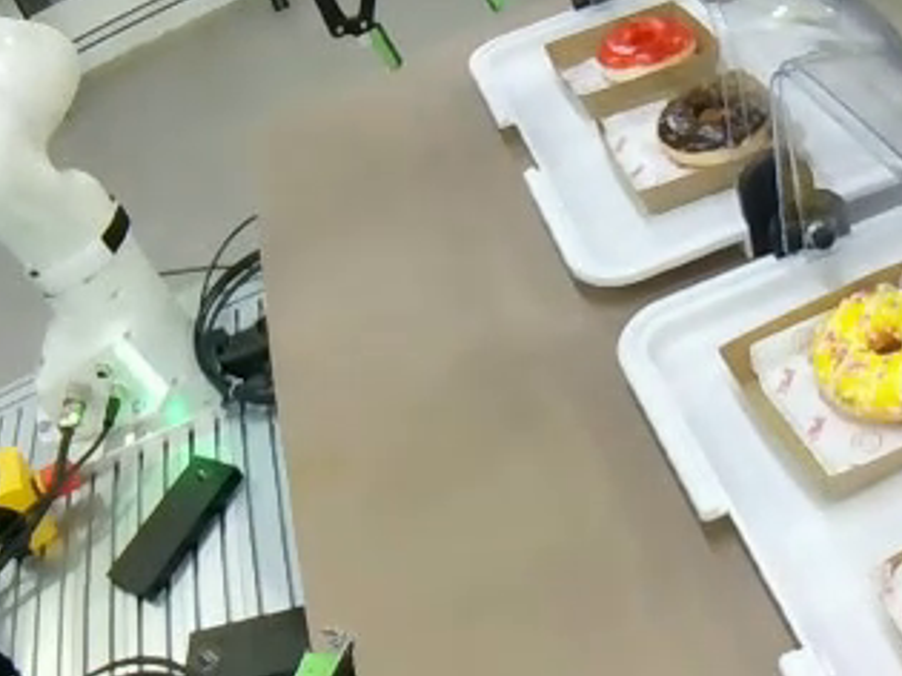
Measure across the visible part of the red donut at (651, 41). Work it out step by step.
Actual span ≈ 9.2 cm
Edge pixels: (598, 60), (690, 29)
Span in the image = sqrt((690 - 598)^2 + (60 - 29)^2) = 97 px
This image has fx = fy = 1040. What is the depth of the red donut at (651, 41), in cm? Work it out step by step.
Distance from the camera = focal length * actual span / span in the image = 1040 * 9.2 / 97 = 98.6 cm
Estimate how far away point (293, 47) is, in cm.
330.7
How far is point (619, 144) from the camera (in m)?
0.869
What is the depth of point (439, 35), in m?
3.024
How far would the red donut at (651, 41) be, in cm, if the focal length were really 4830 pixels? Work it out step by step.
Distance from the camera = focal length * actual span / span in the image = 4830 * 9.2 / 97 = 458.1 cm
